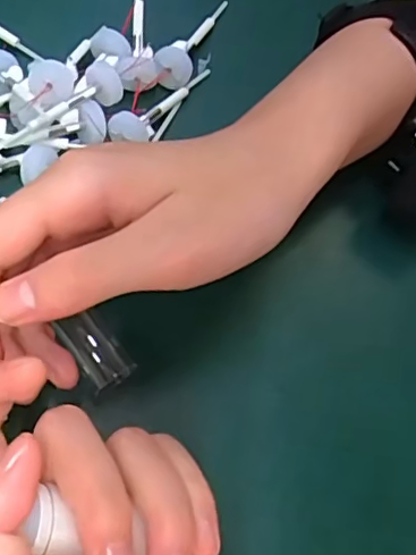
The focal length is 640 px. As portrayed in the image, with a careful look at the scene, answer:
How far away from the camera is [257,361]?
0.936ft

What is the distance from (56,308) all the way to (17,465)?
47 mm

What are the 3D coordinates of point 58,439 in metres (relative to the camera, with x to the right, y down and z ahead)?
(-0.043, 0.046, 0.177)

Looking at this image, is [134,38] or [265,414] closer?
[265,414]

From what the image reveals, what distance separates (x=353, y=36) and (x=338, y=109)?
0.060 m

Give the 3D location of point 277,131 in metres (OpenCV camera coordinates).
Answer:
(0.023, -0.051, 0.229)

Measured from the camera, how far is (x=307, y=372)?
0.943 feet

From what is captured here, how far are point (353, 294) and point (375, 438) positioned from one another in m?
0.062

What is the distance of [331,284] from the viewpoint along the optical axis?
0.301 metres

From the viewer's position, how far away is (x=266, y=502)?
0.266 metres

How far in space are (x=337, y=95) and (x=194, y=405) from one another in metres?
0.135

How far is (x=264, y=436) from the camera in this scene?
10.85 inches

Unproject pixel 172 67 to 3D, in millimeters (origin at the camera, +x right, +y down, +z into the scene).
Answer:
(-18, -104, 314)

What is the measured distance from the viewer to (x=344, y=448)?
278 millimetres

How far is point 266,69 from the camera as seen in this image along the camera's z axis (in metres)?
0.350

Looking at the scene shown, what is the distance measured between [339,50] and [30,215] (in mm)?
155

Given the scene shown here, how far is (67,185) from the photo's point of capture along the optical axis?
189 millimetres

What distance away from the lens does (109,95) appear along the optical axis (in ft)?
0.972

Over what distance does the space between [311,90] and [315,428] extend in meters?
0.137
